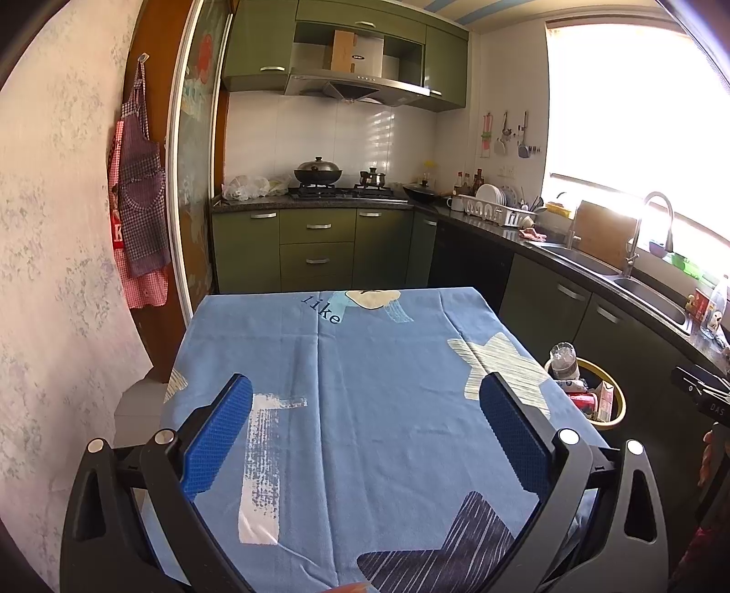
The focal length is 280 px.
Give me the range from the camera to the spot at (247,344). Around 43.4 centimetres.
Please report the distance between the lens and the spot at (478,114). Around 164.8 centimetres.
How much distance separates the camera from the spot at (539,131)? Around 123.1 centimetres.
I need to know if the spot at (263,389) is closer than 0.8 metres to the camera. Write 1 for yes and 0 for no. 1
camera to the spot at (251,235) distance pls Around 150.5 centimetres.
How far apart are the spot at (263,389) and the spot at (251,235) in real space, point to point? Around 135.2 centimetres.
